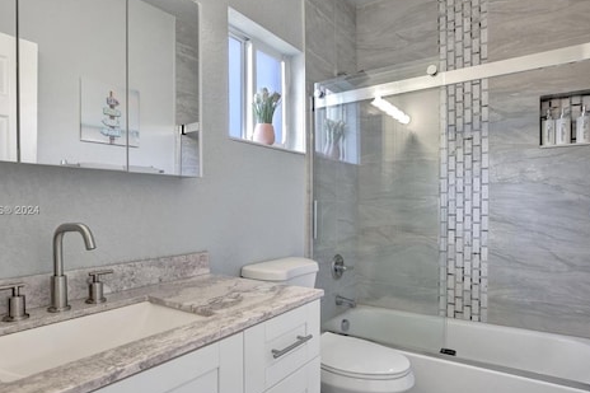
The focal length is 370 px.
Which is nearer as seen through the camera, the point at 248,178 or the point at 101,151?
the point at 101,151

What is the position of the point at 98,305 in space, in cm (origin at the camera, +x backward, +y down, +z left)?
(-105, 32, 58)

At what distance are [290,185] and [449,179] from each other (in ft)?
3.96

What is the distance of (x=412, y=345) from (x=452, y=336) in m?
0.51

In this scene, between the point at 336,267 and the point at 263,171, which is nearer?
the point at 263,171

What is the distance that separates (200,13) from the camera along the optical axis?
157 centimetres

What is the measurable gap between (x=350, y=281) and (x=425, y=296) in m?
0.49

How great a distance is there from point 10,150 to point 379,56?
8.60ft

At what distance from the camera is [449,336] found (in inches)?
97.4

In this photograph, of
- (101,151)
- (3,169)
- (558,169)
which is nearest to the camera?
(3,169)

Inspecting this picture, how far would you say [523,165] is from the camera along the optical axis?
7.98 ft

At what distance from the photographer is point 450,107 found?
2.61 metres

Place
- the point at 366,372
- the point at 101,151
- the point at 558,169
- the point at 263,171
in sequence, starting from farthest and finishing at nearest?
the point at 558,169 → the point at 263,171 → the point at 366,372 → the point at 101,151

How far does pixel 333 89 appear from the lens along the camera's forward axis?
239 cm

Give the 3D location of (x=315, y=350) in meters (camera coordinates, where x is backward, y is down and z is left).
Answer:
(-1.26, 0.54, -0.07)

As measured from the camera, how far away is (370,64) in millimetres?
2979

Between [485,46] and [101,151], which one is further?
[485,46]

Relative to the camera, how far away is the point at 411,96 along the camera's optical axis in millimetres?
2258

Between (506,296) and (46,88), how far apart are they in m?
2.72

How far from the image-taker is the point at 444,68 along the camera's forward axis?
270 cm

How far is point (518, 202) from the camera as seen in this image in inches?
96.1

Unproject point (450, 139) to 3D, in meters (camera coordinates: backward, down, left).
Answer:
(-2.63, -0.40, -1.09)

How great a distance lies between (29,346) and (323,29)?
2410mm
